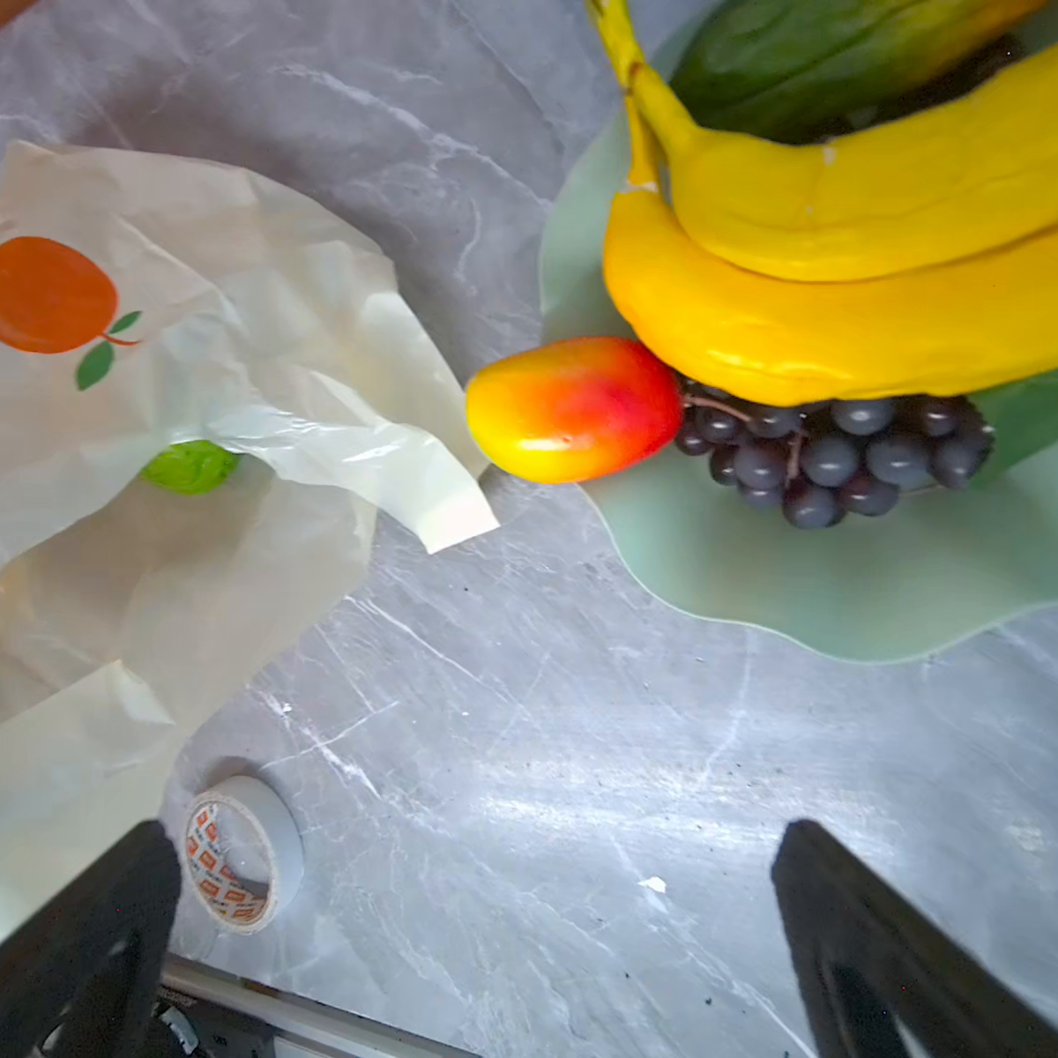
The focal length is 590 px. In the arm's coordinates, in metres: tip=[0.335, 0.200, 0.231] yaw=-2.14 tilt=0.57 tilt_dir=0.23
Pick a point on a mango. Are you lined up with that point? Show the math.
Mango: at (570, 406)
Where the gripper would land: (674, 595)
Error right in the picture ≈ -0.025 m
Error up in the picture ≈ 0.079 m
Picture right, in the arm's axes = (cos(yaw), sin(yaw)) = (cos(-2.14), sin(-2.14)) = (-0.539, -0.842)
Picture up, in the arm's axes = (-sin(yaw), cos(yaw)) = (0.842, -0.539)
Move = error right × picture right + error up × picture up = -0.025 × (-0.539, -0.842) + 0.079 × (0.842, -0.539) = (0.080, -0.022) m
New position = tip + move = (0.335, 0.200) + (0.080, -0.022) = (0.415, 0.178) m
Length of the move = √(0.080² + (-0.022)²) = 0.083 m
Lined up (within 0.02 m)? 0.083 ≥ 0.02, so no
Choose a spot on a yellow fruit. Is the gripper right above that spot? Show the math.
Yellow fruit: at (941, 185)
Where the gripper would land: (674, 595)
Error right in the picture ≈ 0.072 m
Error up in the picture ≈ 0.121 m
Picture right, in the arm's axes = (cos(yaw), sin(yaw)) = (cos(-2.14), sin(-2.14)) = (-0.539, -0.842)
Picture up, in the arm's axes = (-sin(yaw), cos(yaw)) = (0.842, -0.539)
Move = error right × picture right + error up × picture up = 0.072 × (-0.539, -0.842) + 0.121 × (0.842, -0.539) = (0.063, -0.126) m
New position = tip + move = (0.335, 0.200) + (0.063, -0.126) = (0.398, 0.074) m
Length of the move = √(0.063² + (-0.126)²) = 0.141 m
Lined up (within 0.02 m)? 0.141 ≥ 0.02, so no
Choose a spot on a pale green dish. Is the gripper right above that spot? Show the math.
Pale green dish: at (894, 585)
Where the gripper would land: (674, 595)
Error right in the picture ≈ 0.082 m
Error up in the picture ≈ 0.020 m
Picture right, in the arm's axes = (cos(yaw), sin(yaw)) = (cos(-2.14), sin(-2.14)) = (-0.539, -0.842)
Picture up, in the arm's axes = (-sin(yaw), cos(yaw)) = (0.842, -0.539)
Move = error right × picture right + error up × picture up = 0.082 × (-0.539, -0.842) + 0.020 × (0.842, -0.539) = (-0.027, -0.080) m
New position = tip + move = (0.335, 0.200) + (-0.027, -0.080) = (0.308, 0.120) m
Length of the move = √((-0.027)² + (-0.080)²) = 0.084 m
Lined up (within 0.02 m)? 0.084 ≥ 0.02, so no
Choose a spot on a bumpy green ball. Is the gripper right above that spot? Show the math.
Bumpy green ball: at (189, 468)
Where the gripper would land: (674, 595)
Error right in the picture ≈ -0.292 m
Error up in the picture ≈ 0.055 m
Picture right, in the arm's axes = (cos(yaw), sin(yaw)) = (cos(-2.14), sin(-2.14)) = (-0.539, -0.842)
Picture up, in the arm's axes = (-sin(yaw), cos(yaw)) = (0.842, -0.539)
Move = error right × picture right + error up × picture up = -0.292 × (-0.539, -0.842) + 0.055 × (0.842, -0.539) = (0.204, 0.216) m
New position = tip + move = (0.335, 0.200) + (0.204, 0.216) = (0.539, 0.416) m
Length of the move = √(0.204² + 0.216²) = 0.297 m
Lined up (within 0.02 m)? 0.297 ≥ 0.02, so no
